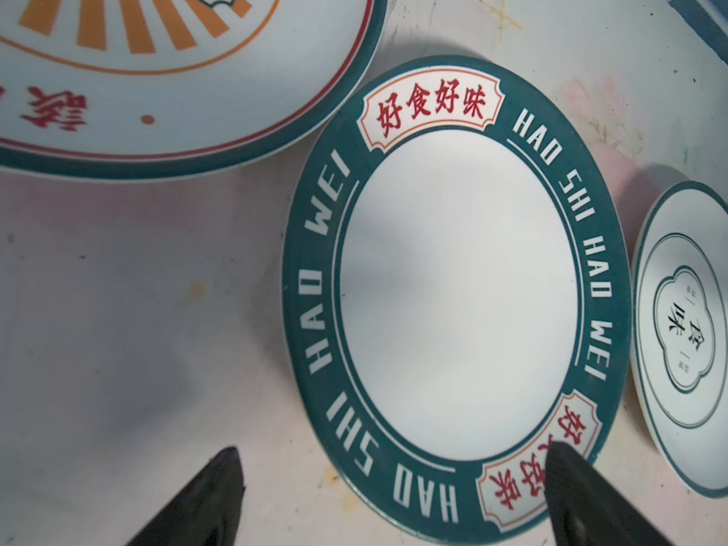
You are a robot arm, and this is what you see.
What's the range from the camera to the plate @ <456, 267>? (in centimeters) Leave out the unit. 16.3
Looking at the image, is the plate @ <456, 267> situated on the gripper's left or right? right
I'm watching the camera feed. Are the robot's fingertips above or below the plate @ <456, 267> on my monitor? below
